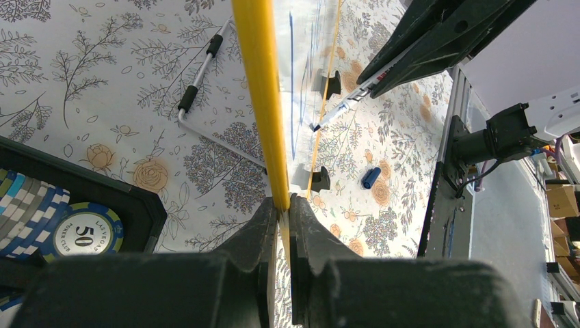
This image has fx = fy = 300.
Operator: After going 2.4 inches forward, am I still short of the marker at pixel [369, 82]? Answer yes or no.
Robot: yes
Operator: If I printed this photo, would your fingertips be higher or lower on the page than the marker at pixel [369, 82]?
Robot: lower
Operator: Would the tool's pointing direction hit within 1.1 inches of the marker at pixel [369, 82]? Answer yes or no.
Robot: no
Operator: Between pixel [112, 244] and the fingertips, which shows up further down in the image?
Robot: pixel [112, 244]
